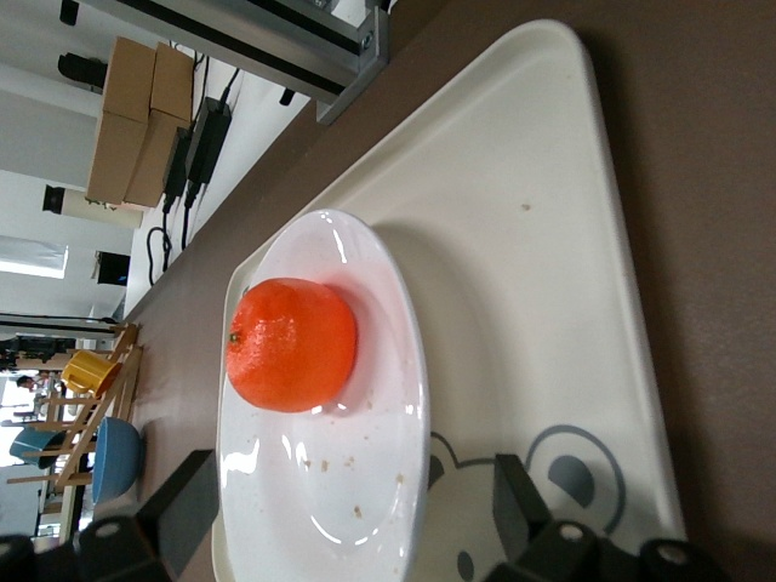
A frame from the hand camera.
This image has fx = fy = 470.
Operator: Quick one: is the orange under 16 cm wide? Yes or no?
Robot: Yes
